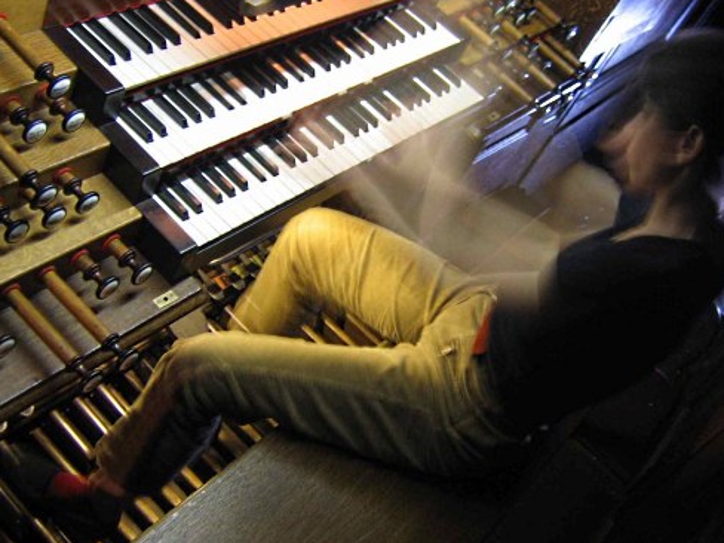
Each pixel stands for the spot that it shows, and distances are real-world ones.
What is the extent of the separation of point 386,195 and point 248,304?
67cm

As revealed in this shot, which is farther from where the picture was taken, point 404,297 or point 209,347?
point 404,297

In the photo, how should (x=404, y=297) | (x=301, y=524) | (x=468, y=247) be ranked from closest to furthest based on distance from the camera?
(x=301, y=524) → (x=404, y=297) → (x=468, y=247)

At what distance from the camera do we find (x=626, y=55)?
394 centimetres

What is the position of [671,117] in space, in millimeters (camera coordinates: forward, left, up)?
(1722, -657, 326)

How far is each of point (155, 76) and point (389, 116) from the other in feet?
2.68

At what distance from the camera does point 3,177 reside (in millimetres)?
1779

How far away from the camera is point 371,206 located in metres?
2.67

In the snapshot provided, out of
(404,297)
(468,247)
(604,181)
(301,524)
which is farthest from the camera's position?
(604,181)

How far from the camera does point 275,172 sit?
2.31m

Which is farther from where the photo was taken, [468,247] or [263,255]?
[468,247]

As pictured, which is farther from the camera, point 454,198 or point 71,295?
point 454,198

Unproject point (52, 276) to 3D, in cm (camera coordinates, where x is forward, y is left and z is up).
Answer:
(186, 70, -1)

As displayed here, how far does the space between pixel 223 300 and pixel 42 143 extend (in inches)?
25.2

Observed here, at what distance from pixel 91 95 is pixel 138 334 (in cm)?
59

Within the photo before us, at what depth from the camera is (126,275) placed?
6.75 ft

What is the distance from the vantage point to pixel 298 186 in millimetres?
2321

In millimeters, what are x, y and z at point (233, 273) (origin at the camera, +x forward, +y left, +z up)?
(2295, 360, -6)

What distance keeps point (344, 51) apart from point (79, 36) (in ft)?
2.84

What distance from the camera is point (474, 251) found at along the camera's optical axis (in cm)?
310

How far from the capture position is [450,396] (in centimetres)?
182

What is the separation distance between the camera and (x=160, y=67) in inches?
82.5

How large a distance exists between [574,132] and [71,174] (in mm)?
2729
